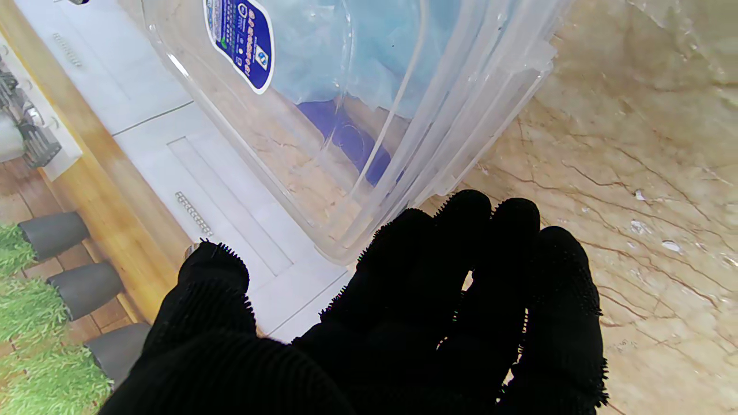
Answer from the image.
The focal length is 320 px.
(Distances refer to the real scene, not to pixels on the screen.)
The direct distance between pixel (466, 177) and pixel (606, 271) works out to 0.09 m.
The image puts pixel (466, 177) at a depth of 0.20 m.
In the real scene, pixel (697, 129) and pixel (64, 241) are separated by 0.50 m, point to point.
Looking at pixel (697, 129) and pixel (235, 199), what sits nearer the lens is pixel (697, 129).
